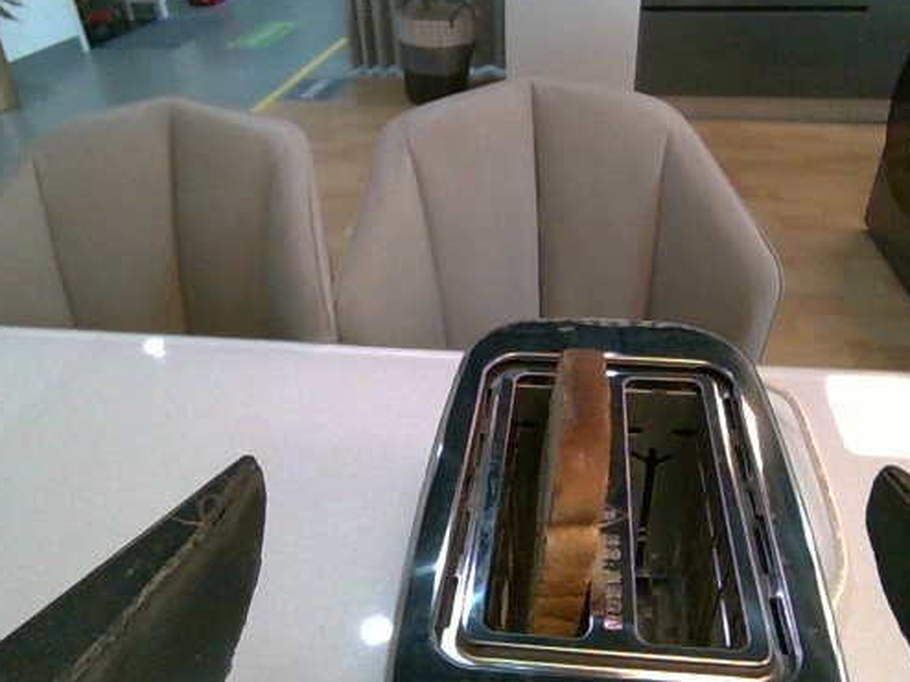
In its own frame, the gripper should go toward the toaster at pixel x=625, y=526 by 39 mm right and 141 mm down.
